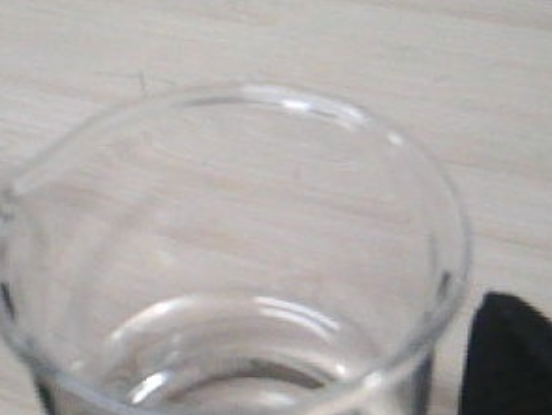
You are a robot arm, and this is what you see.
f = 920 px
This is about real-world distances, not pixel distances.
measured distance the spot at (338, 216) to the spot at (55, 399): 5.6 centimeters
camera range to the spot at (179, 74): 22.4 centimeters
the spot at (171, 348) ↔ the spot at (179, 74) distance: 10.0 centimeters
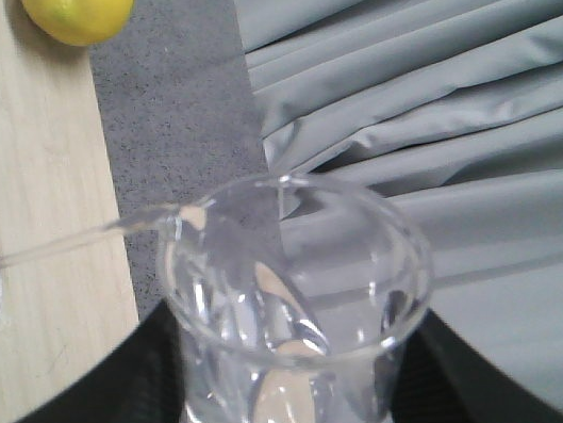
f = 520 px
measured distance the spot at (496, 124) to the spot at (435, 132): 6.5 centimeters
camera range to the spot at (216, 37): 62.8 centimeters
the spot at (148, 247) ↔ the spot at (418, 174) distance: 33.1 centimeters
